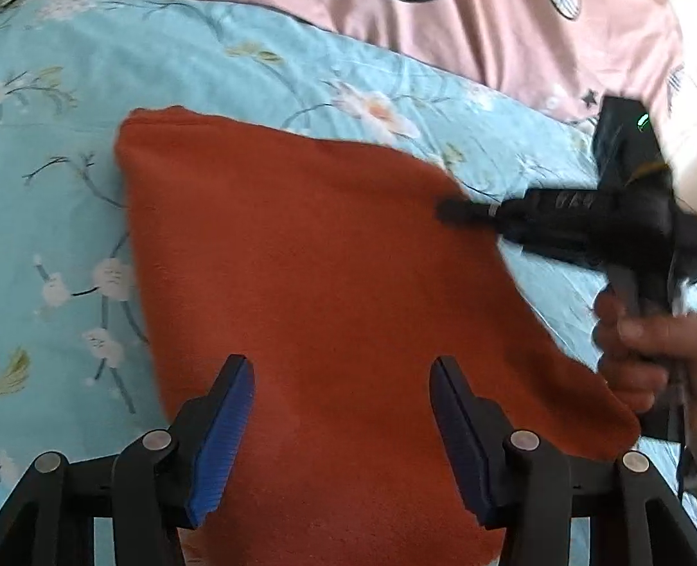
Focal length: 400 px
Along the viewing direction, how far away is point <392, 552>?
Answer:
In this image, the depth of point <392, 552> is roughly 13.7 cm.
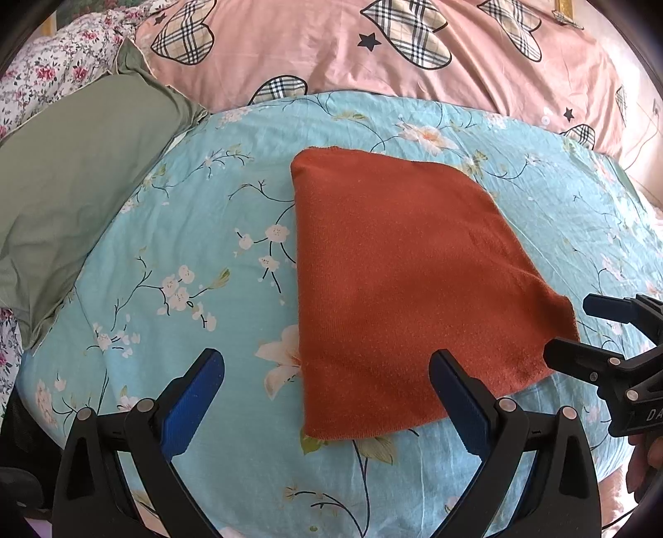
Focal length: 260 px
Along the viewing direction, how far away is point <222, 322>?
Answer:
In this image, the depth of point <222, 322> is roughly 21.5 cm.
